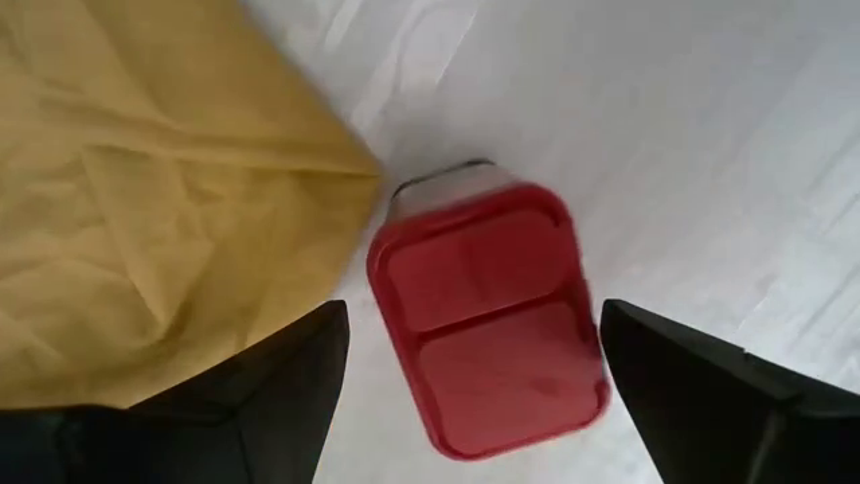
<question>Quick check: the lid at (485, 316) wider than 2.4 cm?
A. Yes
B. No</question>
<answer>A</answer>
